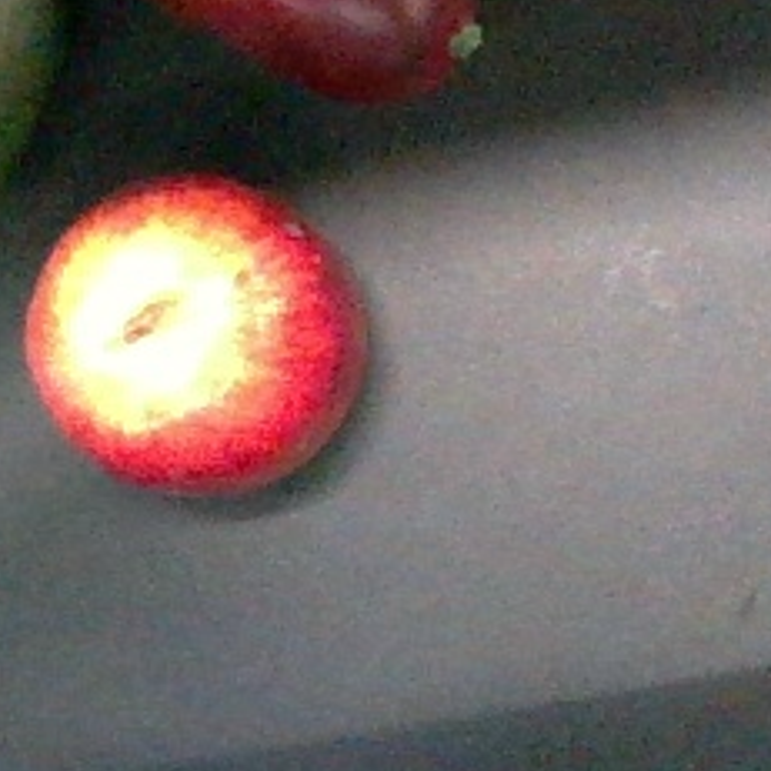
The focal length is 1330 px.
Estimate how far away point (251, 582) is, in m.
0.352
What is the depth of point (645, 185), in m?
0.344
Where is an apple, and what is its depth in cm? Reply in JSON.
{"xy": [191, 322], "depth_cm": 29.2}
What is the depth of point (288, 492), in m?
0.352
